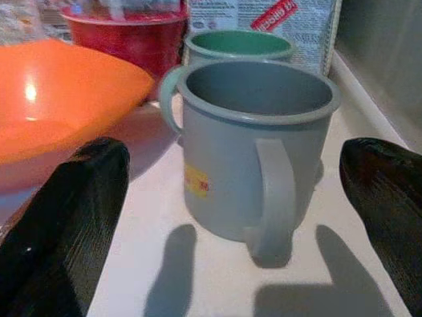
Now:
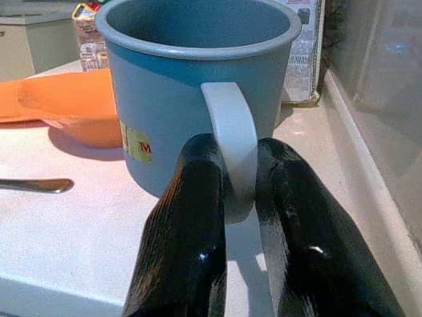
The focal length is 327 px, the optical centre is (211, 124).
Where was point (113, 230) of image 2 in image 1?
out of view
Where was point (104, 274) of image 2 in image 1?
out of view
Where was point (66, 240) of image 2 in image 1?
out of view
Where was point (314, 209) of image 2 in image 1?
on the gripper
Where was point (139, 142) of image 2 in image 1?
moved
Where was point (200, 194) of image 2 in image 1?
on the gripper
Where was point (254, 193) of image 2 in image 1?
on the gripper
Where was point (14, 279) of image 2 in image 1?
out of view
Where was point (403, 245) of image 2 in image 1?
out of view
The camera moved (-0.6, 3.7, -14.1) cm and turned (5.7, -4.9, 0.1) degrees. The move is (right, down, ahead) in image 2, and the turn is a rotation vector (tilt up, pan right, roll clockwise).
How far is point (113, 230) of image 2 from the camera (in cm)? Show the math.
In image 1: out of view, so can't triangulate
Estimated depth ≈ 22.7 cm
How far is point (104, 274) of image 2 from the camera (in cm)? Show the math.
In image 1: out of view, so can't triangulate
Estimated depth ≈ 19.3 cm
